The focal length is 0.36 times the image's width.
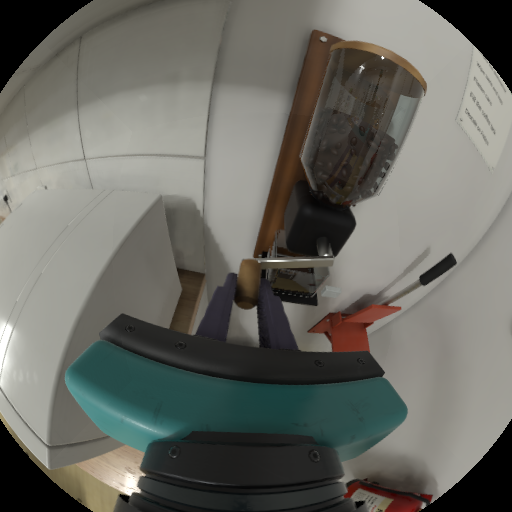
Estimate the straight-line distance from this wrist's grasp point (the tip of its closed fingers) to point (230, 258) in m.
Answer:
0.224

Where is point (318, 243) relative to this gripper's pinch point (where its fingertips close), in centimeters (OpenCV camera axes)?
(8.3, -4.8, 0.0)

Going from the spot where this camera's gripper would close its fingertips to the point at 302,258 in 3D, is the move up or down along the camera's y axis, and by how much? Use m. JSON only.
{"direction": "up", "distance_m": 0.031}

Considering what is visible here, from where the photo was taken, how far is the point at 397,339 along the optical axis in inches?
22.38

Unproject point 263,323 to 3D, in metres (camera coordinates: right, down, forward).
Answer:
(0.005, 0.049, 0.127)

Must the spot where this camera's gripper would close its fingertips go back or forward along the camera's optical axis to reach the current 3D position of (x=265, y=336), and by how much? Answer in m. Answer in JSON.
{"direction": "back", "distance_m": 0.098}

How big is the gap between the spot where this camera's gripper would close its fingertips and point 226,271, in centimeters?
26.3

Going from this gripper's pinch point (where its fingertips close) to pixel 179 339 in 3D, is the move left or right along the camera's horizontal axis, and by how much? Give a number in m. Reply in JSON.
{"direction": "left", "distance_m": 0.021}

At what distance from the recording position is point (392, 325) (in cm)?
62.6

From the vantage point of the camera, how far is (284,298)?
11.85 inches

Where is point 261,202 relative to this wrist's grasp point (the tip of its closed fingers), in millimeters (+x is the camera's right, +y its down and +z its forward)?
(20, -126, 102)

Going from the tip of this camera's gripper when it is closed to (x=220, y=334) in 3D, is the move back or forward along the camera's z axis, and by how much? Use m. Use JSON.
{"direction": "back", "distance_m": 0.113}

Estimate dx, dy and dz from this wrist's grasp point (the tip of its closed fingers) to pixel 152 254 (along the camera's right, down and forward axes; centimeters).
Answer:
(-13.8, -3.6, 2.7)

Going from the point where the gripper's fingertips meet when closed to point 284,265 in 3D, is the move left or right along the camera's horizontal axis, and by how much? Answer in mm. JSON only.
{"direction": "right", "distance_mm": 41}

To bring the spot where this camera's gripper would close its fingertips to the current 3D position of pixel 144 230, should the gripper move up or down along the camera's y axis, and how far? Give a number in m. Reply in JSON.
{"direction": "up", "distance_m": 0.065}

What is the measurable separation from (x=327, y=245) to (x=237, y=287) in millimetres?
110

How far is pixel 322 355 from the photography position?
2.84 inches

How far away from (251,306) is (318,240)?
0.110 m

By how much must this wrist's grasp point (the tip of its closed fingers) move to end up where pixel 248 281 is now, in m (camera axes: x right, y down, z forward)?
(0.003, -0.009, -0.030)
